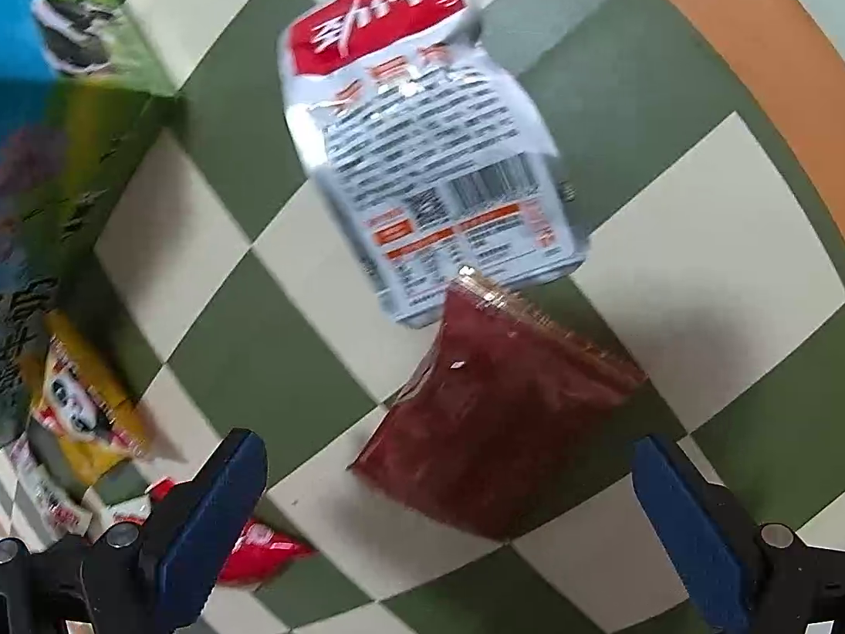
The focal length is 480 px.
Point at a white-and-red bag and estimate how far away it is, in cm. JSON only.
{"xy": [429, 133], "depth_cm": 14.3}
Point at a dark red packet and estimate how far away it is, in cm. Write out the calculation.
Location: (498, 403)
Opposite edges: (414, 374), (567, 458)
Span in pixels = sqrt((567 - 414)**2 + (458 - 374)**2) = 175 px
Actual span ~ 6.1 cm
Distance from the camera = focal length * actual span / span in pixels = 480 * 6.1 / 175 = 16.7 cm
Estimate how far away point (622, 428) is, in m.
0.155
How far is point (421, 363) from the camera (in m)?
0.166
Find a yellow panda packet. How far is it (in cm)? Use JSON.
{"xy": [86, 403], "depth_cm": 18.2}
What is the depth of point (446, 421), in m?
0.161
